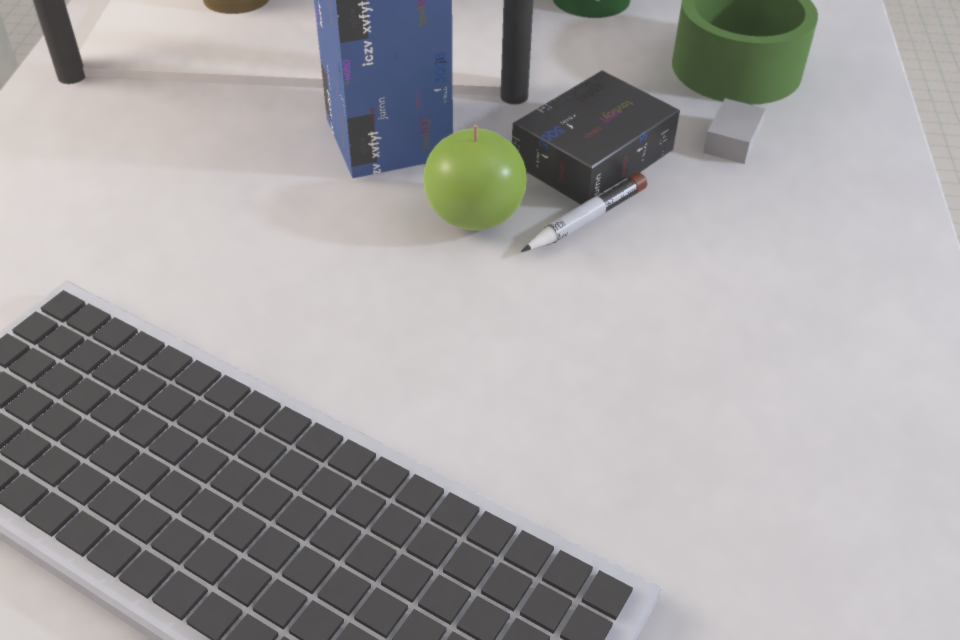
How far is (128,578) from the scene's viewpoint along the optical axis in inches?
17.37

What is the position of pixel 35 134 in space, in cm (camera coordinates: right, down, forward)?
(-29.3, -12.2, 68.9)

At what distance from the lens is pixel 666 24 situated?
799 mm

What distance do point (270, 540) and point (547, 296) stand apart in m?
0.216

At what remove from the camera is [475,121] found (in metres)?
0.706

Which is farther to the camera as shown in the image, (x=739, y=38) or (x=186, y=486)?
(x=739, y=38)

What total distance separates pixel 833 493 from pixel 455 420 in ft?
0.608

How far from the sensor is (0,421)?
49.9 centimetres

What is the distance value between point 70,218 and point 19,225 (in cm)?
2.9

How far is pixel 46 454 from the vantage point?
486 mm

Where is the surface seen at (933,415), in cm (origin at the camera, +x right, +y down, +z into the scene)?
(23.1, 4.9, 53.2)

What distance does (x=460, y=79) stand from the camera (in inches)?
28.69

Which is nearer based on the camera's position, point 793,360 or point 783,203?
point 793,360

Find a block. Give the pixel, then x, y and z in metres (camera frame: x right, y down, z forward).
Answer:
[734, 131], at (0.164, -0.121, 0.673)

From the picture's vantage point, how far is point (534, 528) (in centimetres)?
46.5

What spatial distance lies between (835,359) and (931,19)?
2.168 meters

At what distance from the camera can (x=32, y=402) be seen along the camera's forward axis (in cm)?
50.8
